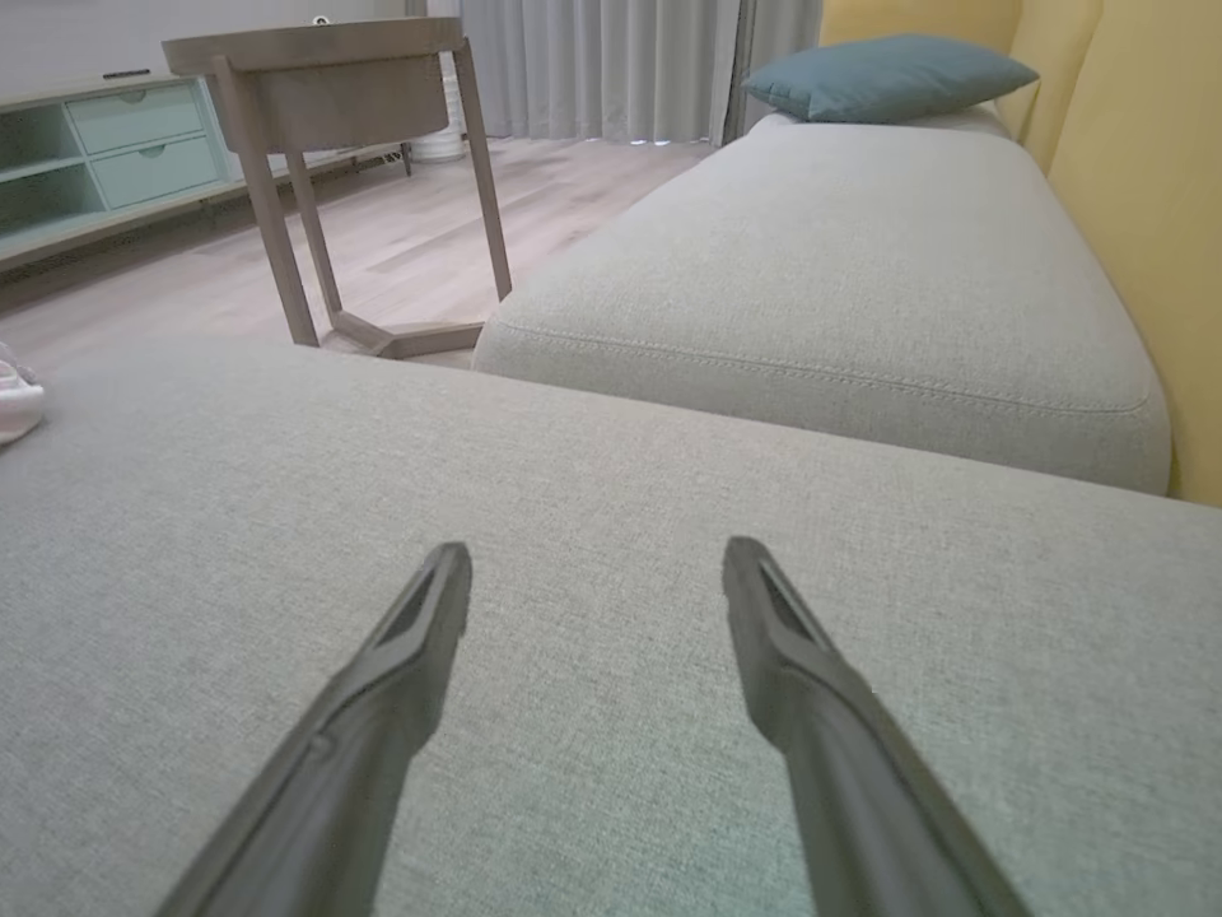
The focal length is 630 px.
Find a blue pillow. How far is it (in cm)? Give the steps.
Position in the image: (900, 78)
Edge pixels: (764, 100), (1011, 59)
Size in the image = √((1011 - 764)² + (100 - 59)²) = 250 px
Physical size ≈ 50.4 cm
Depth = focal length × physical size / size in the image = 630 × 50.4 / 250 = 127.0 cm
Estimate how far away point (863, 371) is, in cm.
45.6
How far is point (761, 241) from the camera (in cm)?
58.8
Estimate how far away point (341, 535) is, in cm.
25.5
